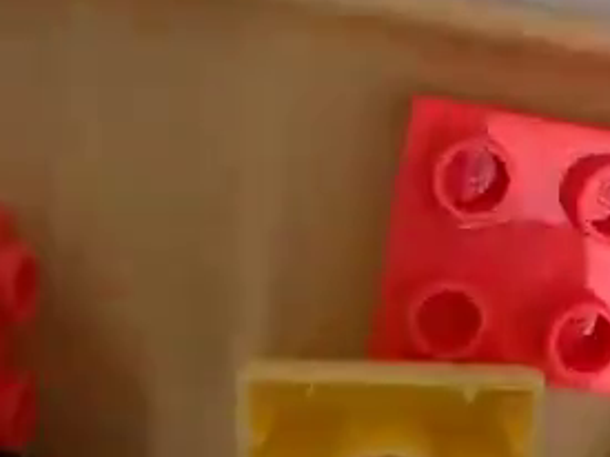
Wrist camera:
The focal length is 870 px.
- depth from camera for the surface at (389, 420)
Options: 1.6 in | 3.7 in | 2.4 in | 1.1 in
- 3.7 in
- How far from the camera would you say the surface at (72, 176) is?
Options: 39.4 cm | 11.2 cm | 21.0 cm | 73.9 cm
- 11.2 cm
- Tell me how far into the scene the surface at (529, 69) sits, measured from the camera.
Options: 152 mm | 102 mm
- 102 mm
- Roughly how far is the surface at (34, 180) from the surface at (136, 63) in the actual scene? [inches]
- 0.8 in.
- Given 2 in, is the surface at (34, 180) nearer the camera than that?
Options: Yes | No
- No
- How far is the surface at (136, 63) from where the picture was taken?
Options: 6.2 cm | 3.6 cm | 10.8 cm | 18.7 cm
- 10.8 cm
